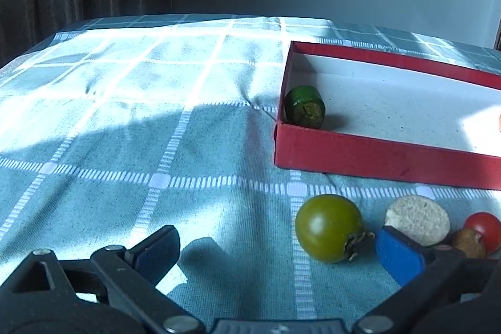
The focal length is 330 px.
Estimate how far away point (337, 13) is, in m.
1.089
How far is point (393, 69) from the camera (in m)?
0.359
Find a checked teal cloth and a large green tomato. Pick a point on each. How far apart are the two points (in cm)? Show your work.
Checked teal cloth: pixel (119, 134), depth: about 24.2 cm
Large green tomato: pixel (327, 234), depth: about 15.1 cm
Offset in the image plane: about 15.8 cm
Depth offset = 24.2 - 15.1 = 9.1 cm
Distance = sqrt(offset in the image plane^2 + depth offset^2) = sqrt(15.8^2 + 9.1^2) = 18.2 cm
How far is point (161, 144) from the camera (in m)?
0.234
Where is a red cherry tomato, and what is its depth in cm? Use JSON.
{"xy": [484, 230], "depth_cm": 16.2}
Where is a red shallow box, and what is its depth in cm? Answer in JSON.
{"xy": [431, 158], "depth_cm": 20.5}
